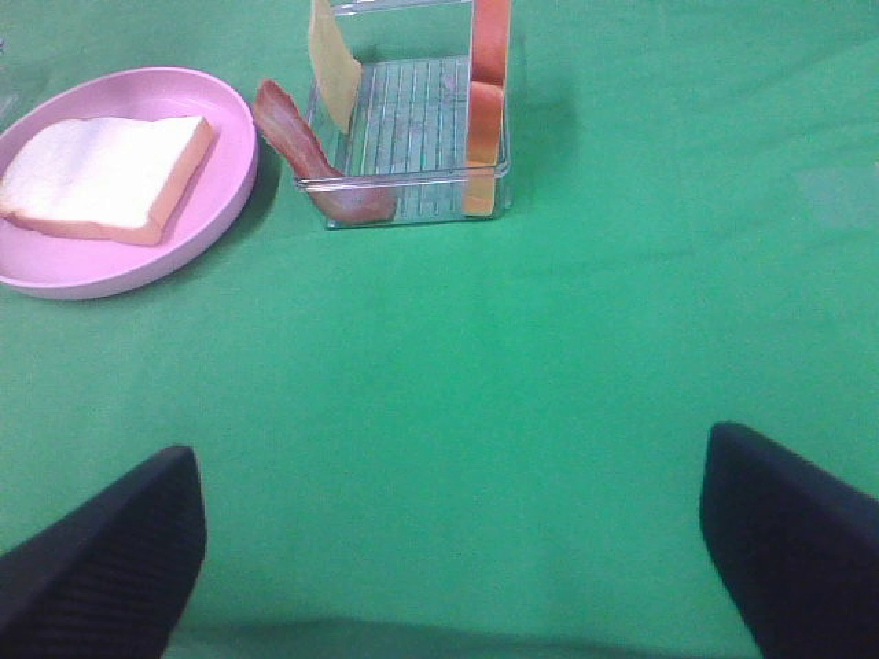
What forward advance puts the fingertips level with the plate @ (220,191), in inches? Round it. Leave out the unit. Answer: 14
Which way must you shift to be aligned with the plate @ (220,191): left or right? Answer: left
